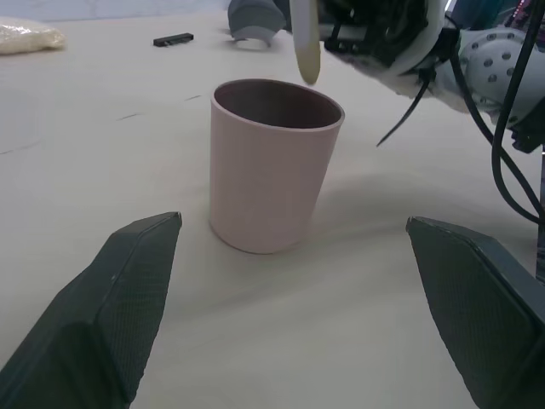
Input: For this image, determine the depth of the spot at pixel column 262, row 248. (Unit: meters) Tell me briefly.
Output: 0.218 m.
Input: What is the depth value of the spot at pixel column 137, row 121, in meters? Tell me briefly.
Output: It's about 0.337 m away.
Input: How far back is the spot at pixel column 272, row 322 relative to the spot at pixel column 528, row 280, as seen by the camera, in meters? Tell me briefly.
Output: I'd say 0.119 m.
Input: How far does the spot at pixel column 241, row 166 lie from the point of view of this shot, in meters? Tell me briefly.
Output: I'd say 0.187 m.
